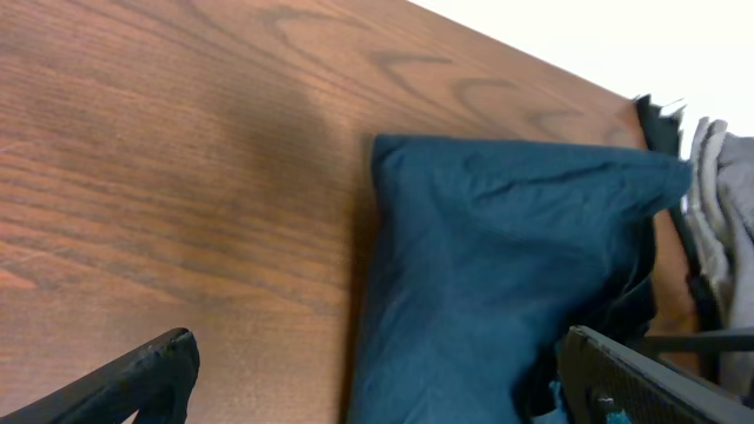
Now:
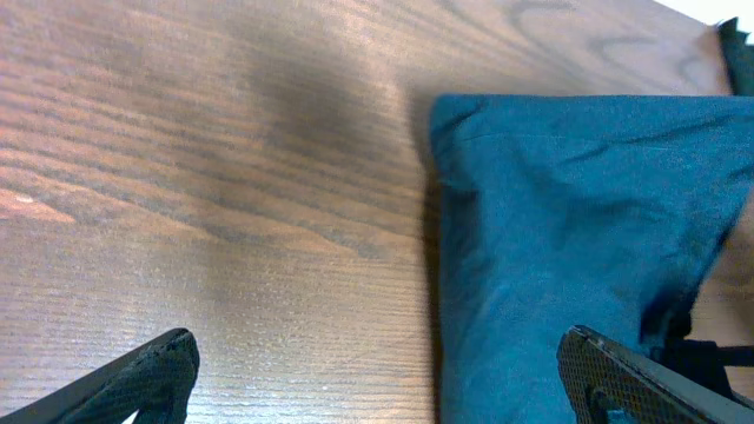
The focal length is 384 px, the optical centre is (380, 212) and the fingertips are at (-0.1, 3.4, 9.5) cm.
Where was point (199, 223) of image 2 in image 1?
[161, 285]
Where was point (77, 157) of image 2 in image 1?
[42, 224]
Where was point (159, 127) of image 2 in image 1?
[127, 194]
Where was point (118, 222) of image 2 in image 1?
[79, 286]
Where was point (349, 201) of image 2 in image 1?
[307, 263]
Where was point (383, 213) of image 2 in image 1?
[339, 273]
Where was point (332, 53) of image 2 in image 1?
[295, 126]
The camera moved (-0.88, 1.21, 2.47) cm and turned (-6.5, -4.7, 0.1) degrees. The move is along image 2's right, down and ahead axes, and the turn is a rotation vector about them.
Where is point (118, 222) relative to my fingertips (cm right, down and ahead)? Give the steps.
Match in image 1: (79, 286)
Lens distortion: small, but there's too little parallax to triangulate reliably
Depth by eye ≈ 21.5 cm
Right of the camera ≈ -14.9 cm
Down from the camera ≈ 0.5 cm
From the fingertips = (right, down, depth) − fingertips = (-14.9, 0.5, 21.5) − (-0.1, 3.4, 9.5) = (-14.8, -2.9, 12.0) cm
Between the fingers? no
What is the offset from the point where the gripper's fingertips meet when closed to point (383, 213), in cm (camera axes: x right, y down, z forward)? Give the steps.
Match in image 1: (339, 273)
Lens distortion: small
With the camera's turn undone = (339, 273) rotated by (6.5, 4.7, -0.1) degrees = (371, 229)
Shift in y = 229 − 213 = 16 px
Pixels from centre = 229 − 212 = 17 px
Depth = (focal length × move down − pixels from centre × move ahead) / shift = (384 × 1.21 − 17 × 2.47) / 16 = (464.64 − 41.99) / 16 = 422.65 / 16 = 26.4 cm
Right of the camera = (x − centre x) × depth / focal length = (383 − 380) × 26.4 / 384 = 0.2 cm
Down from the camera = (y − centre y) × depth / focal length = (213 − 212) × 26.4 / 384 = 0.1 cm
From the fingertips = (right, down, depth) − fingertips = (0.2, 0.1, 26.4) − (-0.1, 3.4, 9.5) = (0.3, -3.3, 16.9) cm
Between the fingers? no
